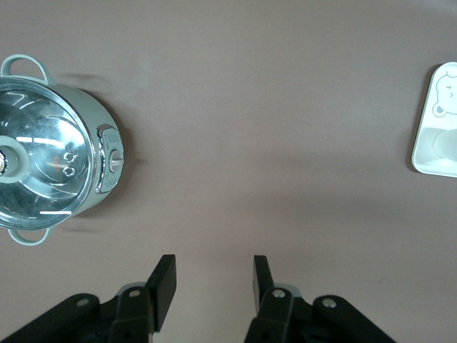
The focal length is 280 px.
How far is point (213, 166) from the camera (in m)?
0.575
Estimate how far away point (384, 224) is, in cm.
60.2
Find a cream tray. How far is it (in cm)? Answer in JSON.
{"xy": [432, 153], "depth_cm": 57.2}
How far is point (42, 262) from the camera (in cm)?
60.7
